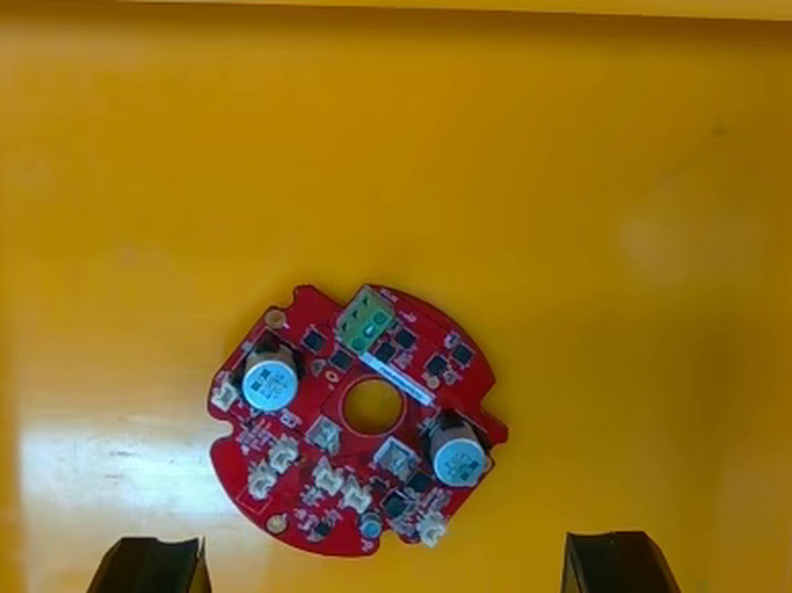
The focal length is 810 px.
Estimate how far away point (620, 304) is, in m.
0.254
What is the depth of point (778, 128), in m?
0.238
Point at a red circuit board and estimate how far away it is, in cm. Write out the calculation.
Location: (431, 364)
Edges: (268, 531), (440, 311)
Size in the image = √((440 − 268)² + (531 − 311)²) = 279 px
Real size ≈ 9.0 cm
Distance = focal length × real size ÷ size in the image = 810 × 9.0 ÷ 279 = 26.1 cm
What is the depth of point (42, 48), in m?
0.226
